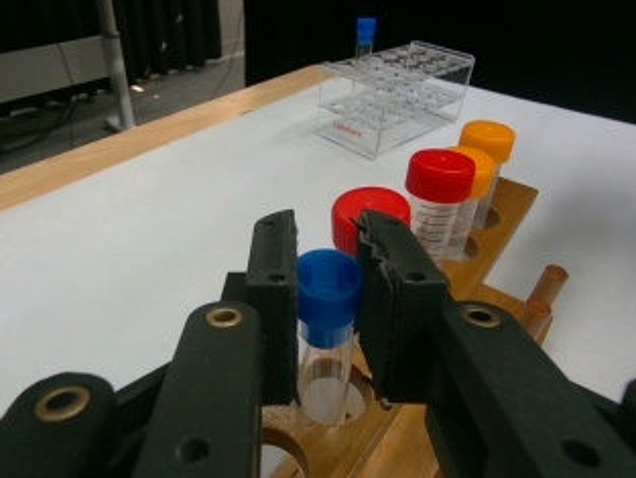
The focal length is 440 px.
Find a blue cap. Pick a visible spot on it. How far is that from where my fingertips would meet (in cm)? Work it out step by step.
Where the fingertips would meet: pixel (321, 264), depth ≈ 11.4 cm
Blue cap: pixel (328, 267), depth ≈ 9.2 cm
Forward = object depth - fingertip depth = 9.2 - 11.4 = -2.2 cm
Right of the fingertips ≈ 0.0 cm
Down from the fingertips ≈ -0.1 cm
Straight-line distance = √(forward² + right² + down²) = √((-2.2)² + 0.0² + (-0.1)²) = 2.2 cm
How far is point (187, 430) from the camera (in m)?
0.050
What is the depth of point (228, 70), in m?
2.598
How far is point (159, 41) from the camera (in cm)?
231.4
